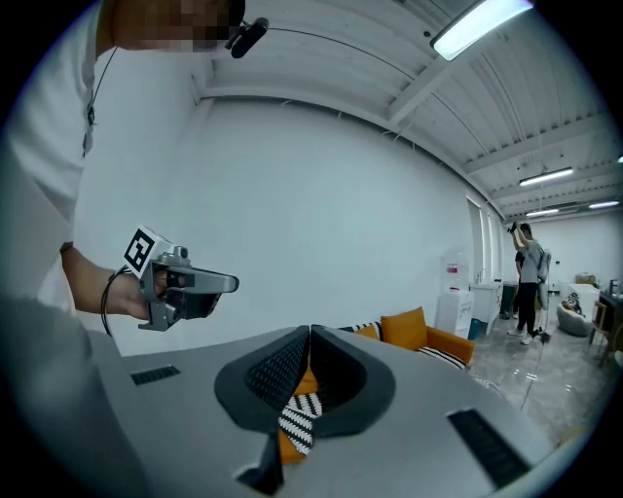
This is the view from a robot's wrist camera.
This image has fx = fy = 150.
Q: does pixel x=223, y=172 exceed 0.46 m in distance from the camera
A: Yep.
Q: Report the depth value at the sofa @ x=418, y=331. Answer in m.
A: About 1.104 m.
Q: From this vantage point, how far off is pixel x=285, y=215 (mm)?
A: About 1090 mm.
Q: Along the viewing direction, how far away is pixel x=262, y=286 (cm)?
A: About 100.0 cm.
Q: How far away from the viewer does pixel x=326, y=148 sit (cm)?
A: About 123.9 cm.
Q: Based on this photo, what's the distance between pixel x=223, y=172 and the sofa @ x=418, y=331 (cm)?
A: About 219.6 cm.
